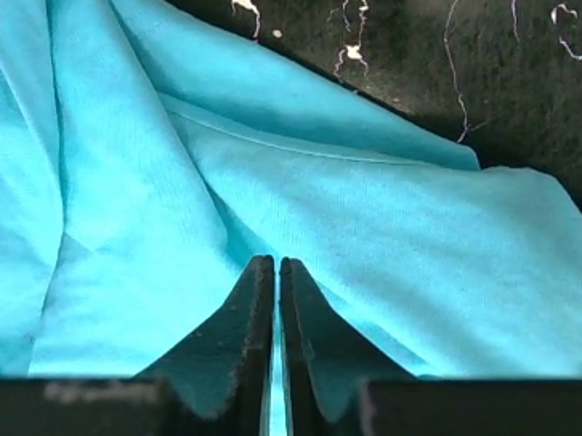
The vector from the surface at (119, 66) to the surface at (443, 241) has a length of 0.13m.
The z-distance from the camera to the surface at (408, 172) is 0.22m.
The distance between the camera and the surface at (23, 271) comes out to 0.26m.
